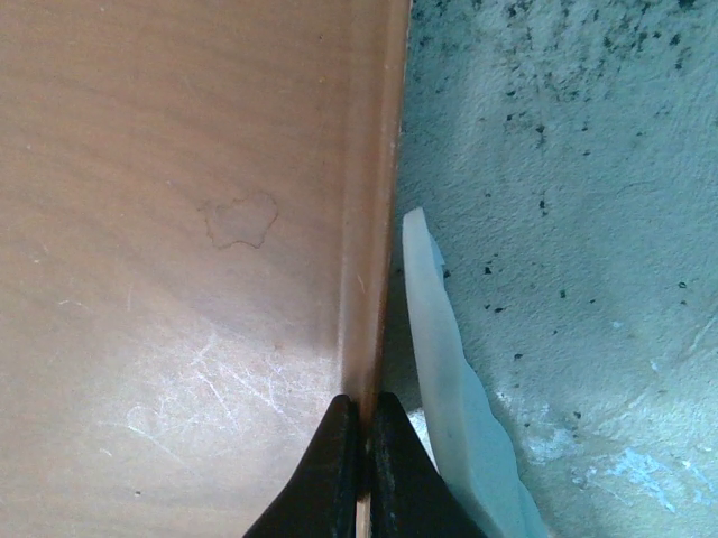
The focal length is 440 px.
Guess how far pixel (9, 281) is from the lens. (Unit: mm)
98 millimetres
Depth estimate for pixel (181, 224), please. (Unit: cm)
8.7 centimetres
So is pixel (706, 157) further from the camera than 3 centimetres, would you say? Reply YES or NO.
YES
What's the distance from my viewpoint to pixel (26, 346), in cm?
10.3 centimetres
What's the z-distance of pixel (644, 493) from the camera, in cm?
9.7 centimetres
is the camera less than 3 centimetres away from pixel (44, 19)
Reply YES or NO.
NO
